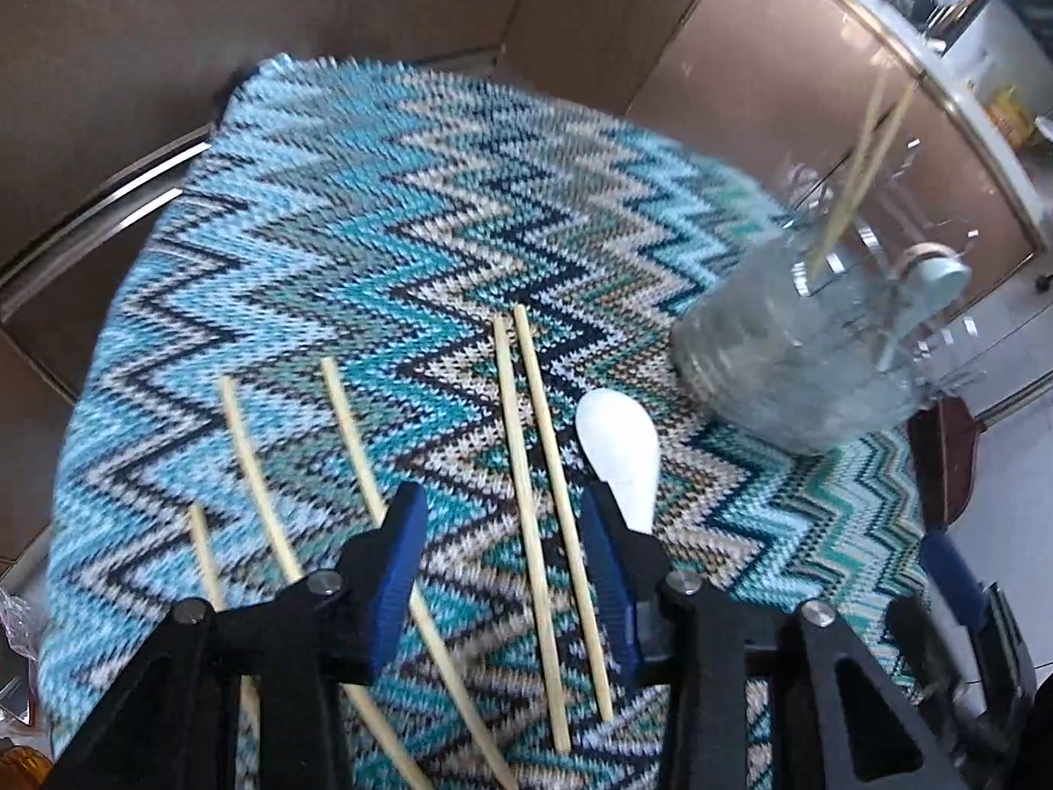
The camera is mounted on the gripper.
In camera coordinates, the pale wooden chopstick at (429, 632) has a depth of 0.15 m.
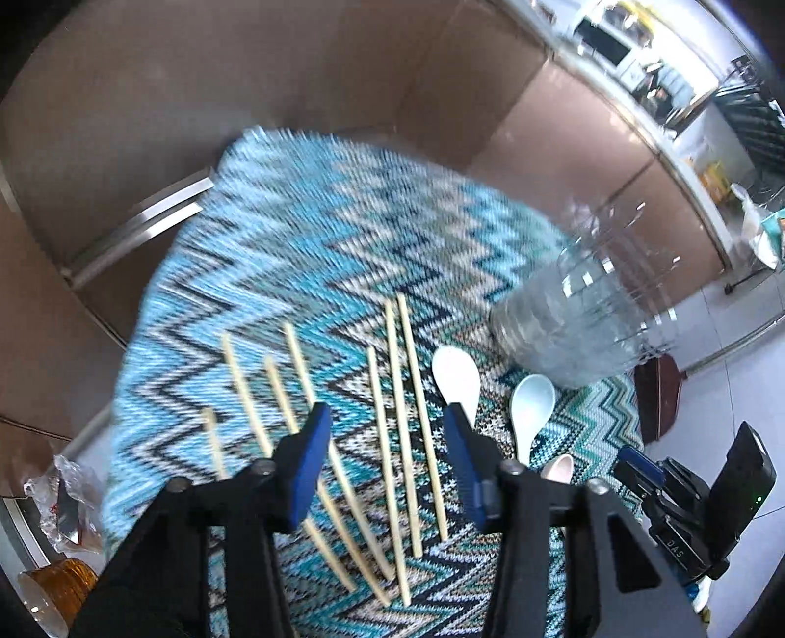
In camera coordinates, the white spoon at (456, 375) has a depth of 0.23 m.
